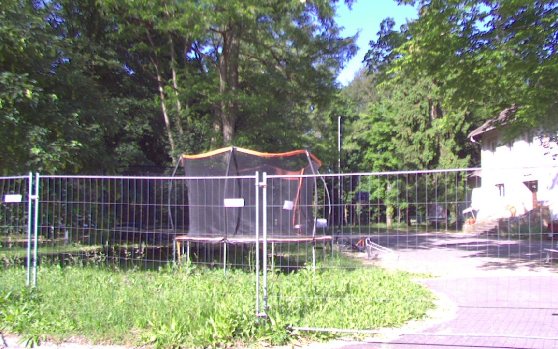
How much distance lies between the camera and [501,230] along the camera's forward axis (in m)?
28.3

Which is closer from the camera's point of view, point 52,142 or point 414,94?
point 52,142

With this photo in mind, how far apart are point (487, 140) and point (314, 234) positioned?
103 feet

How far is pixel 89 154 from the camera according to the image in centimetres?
1057

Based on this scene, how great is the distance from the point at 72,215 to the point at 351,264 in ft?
24.3

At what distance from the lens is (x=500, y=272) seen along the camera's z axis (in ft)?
39.1

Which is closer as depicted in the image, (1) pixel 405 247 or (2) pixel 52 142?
(2) pixel 52 142

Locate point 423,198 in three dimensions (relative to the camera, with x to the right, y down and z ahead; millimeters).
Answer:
(11031, 1798, 36220)

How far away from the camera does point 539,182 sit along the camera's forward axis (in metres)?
30.0

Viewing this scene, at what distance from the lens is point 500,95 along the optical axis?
539 inches

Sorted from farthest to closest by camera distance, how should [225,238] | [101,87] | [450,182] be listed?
[450,182] > [101,87] > [225,238]

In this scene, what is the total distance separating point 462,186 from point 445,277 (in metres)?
33.5

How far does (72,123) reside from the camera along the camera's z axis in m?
10.5

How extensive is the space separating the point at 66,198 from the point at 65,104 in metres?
1.94

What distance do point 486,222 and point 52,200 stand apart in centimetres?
2977

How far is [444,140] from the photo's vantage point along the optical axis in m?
37.1

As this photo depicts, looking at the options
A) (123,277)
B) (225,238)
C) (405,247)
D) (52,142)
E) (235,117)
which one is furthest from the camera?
(405,247)

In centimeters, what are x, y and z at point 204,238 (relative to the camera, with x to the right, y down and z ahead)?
(-159, 133, 1030)

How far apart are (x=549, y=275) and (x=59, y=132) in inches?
430

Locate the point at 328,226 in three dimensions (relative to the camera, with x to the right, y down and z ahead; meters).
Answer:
(1.19, 1.22, 11.48)

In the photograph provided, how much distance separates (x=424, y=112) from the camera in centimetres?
3702

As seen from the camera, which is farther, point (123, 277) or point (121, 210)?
point (121, 210)

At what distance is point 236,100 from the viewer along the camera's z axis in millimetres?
18030
